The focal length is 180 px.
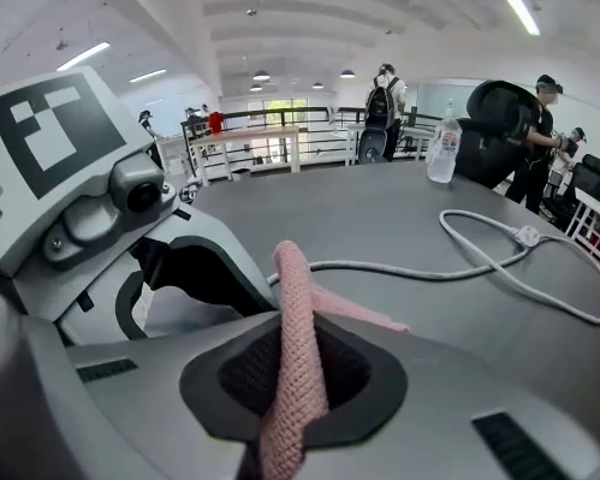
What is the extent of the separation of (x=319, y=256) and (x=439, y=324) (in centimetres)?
15.0

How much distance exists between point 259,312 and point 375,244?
0.583ft

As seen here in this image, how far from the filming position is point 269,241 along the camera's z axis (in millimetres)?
255

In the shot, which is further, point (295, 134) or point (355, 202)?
point (295, 134)

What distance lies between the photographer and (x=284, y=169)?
9.839ft

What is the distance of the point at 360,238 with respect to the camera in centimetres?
25.1

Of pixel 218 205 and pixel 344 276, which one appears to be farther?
pixel 218 205

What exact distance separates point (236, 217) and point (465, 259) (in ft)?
1.21

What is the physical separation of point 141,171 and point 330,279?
0.19 metres

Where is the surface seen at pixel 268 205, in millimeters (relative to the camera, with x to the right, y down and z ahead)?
(-61, -67, 343)

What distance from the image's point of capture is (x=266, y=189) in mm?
408

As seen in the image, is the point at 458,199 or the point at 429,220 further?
the point at 458,199

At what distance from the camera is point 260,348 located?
74mm

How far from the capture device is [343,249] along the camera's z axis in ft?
0.77

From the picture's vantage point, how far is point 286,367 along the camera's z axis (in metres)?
0.08

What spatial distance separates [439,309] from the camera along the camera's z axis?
154 millimetres

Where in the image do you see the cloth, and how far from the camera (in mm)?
(298,310), 93 mm

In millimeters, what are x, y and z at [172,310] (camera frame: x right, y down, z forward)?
(-133, 77, 164)
